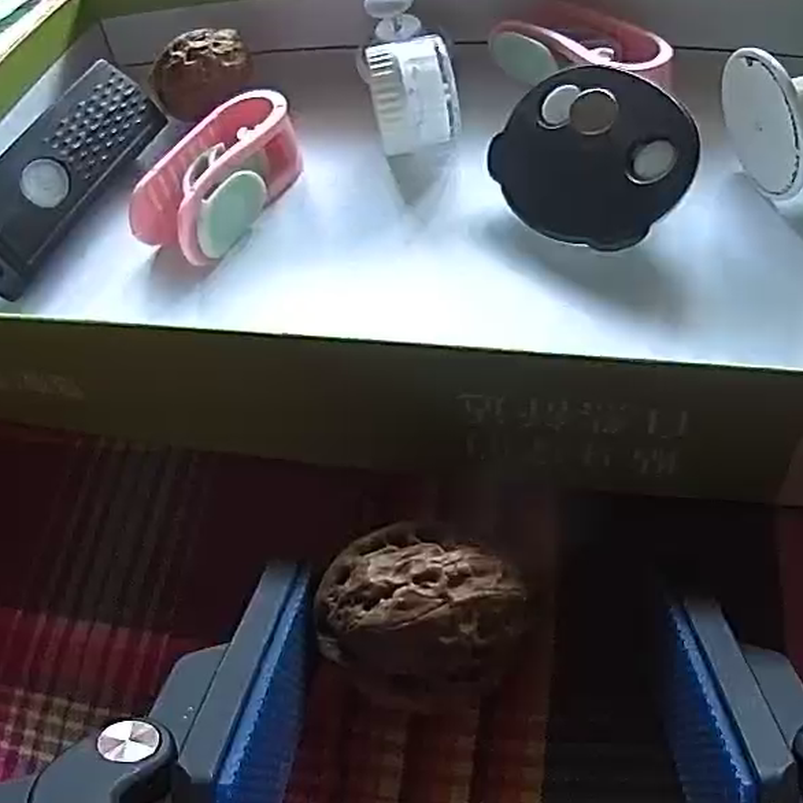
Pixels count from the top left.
Interpolating halfway from the black remote toward the pink clip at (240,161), is the new point to the right or left of where you started? Answer in JSON. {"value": "right"}
Would shifting the pink clip to the left, in the camera's view, reduce its clearance from the black remote? Answer in JSON. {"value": "yes"}
